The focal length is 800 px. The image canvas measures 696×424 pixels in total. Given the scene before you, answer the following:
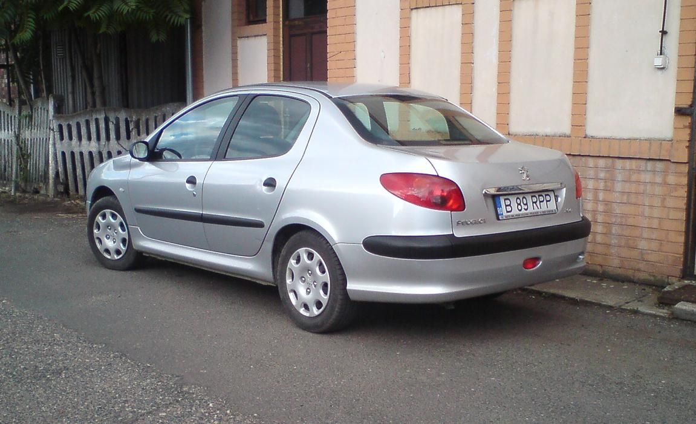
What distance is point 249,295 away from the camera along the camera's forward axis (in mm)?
6266

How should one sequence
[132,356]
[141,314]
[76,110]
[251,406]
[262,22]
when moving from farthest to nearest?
[76,110] > [262,22] > [141,314] > [132,356] > [251,406]

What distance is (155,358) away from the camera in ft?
15.4

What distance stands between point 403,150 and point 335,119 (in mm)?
610

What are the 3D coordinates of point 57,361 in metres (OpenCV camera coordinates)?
(-1.69, 0.87, 4.62)

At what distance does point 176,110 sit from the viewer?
442 inches

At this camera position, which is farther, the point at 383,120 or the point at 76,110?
the point at 76,110

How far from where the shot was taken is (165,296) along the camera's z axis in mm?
6211

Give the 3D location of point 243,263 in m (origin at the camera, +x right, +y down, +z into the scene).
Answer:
(-0.74, 0.37, 5.68)

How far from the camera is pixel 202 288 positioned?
6469 millimetres

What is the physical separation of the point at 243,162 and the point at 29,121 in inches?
320

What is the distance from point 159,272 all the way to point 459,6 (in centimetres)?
397

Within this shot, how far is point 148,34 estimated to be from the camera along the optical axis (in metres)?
11.7

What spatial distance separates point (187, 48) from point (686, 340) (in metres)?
8.21

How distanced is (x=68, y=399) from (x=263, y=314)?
1839 mm

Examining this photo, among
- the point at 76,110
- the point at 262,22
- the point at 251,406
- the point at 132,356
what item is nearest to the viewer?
the point at 251,406

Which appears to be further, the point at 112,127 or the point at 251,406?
the point at 112,127

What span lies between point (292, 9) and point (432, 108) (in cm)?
542

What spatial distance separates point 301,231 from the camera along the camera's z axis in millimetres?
5199

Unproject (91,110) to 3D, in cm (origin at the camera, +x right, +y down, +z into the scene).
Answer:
(-376, -148, 1165)

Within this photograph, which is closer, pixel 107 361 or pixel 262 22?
pixel 107 361

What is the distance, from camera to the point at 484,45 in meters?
7.88

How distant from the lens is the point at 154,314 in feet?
18.6
